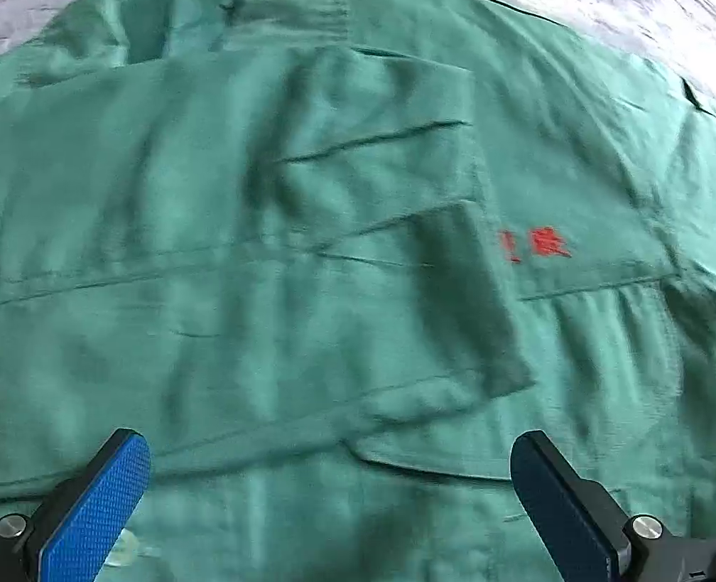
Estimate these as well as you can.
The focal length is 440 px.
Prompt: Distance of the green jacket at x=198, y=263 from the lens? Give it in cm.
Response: about 14.6 centimeters

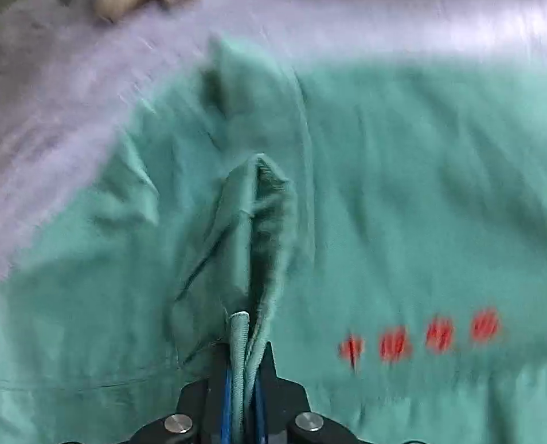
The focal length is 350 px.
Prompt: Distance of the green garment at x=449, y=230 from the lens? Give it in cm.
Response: about 15.1 centimeters

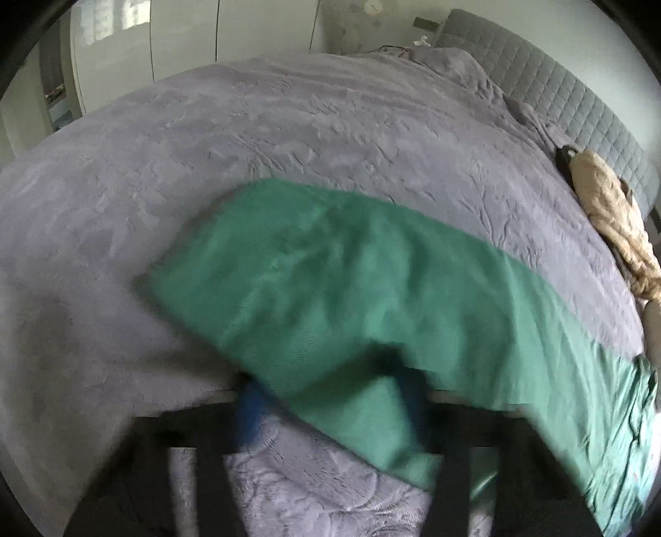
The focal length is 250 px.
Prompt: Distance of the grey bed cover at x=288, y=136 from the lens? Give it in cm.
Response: about 21.4 centimeters

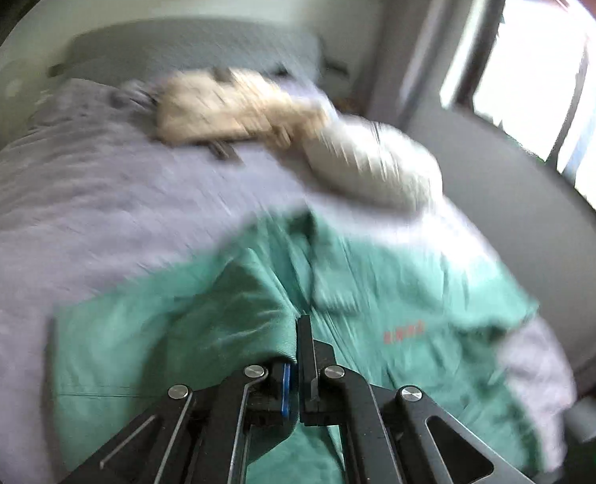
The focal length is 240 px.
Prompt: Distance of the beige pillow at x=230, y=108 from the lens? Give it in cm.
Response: about 54.3 centimeters

